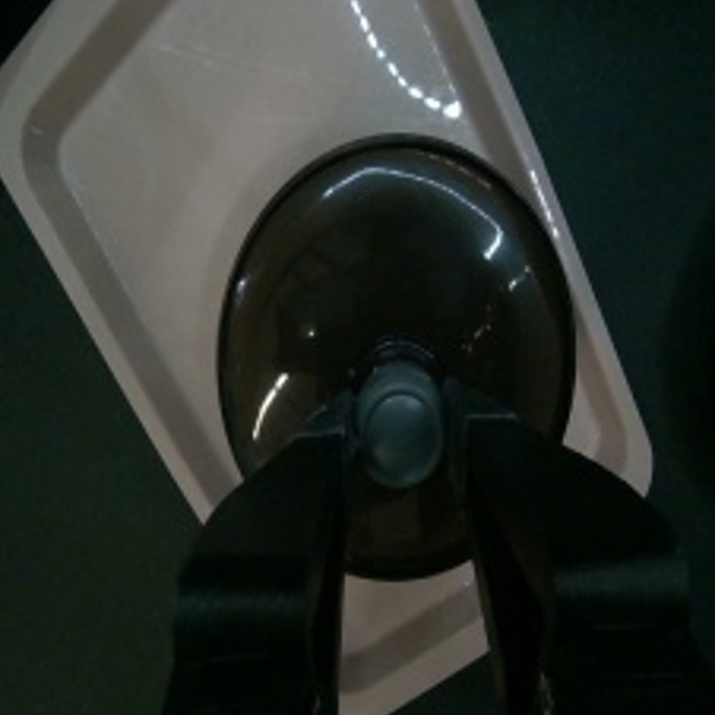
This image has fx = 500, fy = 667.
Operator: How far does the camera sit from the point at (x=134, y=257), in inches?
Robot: About 6.5 in.
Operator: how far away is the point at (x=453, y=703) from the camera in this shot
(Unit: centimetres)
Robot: About 21.4 cm.
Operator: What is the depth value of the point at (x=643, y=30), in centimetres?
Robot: About 15.1 cm.
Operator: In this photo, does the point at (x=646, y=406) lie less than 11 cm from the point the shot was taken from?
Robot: No.
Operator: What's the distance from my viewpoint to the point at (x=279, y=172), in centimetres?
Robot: About 15.9 cm.
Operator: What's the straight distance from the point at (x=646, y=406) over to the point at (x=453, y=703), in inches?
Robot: About 4.9 in.
